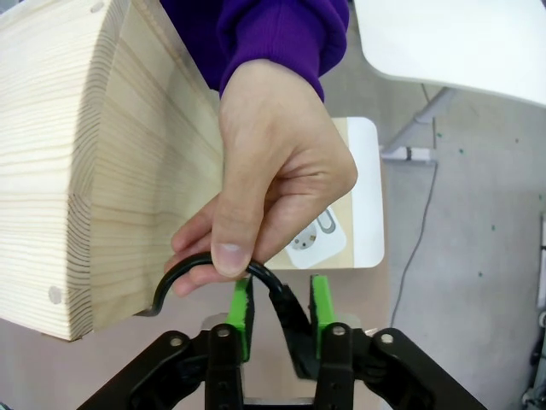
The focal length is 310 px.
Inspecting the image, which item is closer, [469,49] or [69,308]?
[69,308]

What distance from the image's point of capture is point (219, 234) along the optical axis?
135 millimetres

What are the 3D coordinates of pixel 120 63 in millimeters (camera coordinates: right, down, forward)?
(-77, -75, 130)

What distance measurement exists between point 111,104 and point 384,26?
521mm

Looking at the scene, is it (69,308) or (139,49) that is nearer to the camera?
(69,308)

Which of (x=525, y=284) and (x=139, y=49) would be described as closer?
(x=139, y=49)

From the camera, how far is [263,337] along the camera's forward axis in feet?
1.396

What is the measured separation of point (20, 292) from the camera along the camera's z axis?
100 millimetres

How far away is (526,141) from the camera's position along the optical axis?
4.173 feet

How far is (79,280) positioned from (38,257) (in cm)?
2.1

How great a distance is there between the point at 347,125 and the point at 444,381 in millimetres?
359

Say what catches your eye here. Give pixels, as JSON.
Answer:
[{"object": "cable", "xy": [286, 312]}]

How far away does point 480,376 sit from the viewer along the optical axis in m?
1.184

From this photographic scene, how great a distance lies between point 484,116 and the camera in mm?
1300

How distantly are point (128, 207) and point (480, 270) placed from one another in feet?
5.098

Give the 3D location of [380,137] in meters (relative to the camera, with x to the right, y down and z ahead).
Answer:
(0.479, -0.329, 1.299)

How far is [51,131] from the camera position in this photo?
0.104 metres

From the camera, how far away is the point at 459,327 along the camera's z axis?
1222 millimetres
